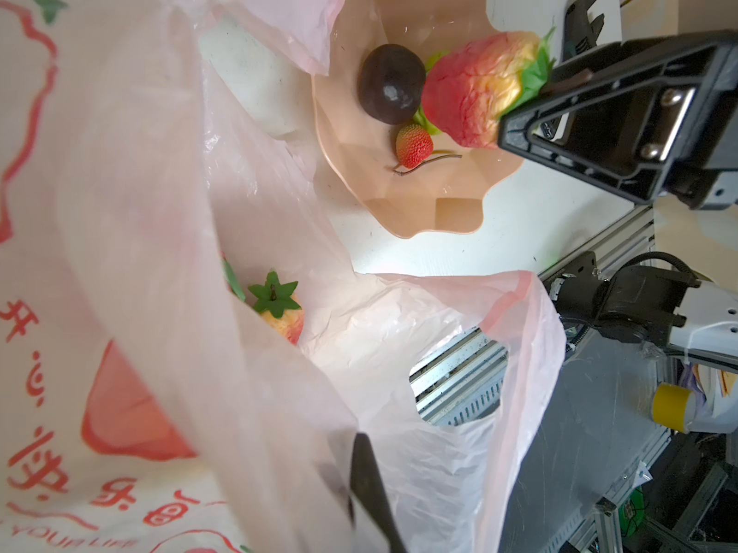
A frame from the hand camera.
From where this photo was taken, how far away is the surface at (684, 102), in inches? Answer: About 5.8 inches from the camera.
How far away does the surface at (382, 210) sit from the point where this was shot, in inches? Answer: Roughly 12.5 inches from the viewpoint.
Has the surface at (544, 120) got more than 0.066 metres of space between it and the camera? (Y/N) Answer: Y
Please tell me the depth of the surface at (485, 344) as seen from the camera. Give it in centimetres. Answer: Somewhere near 44.2 centimetres.
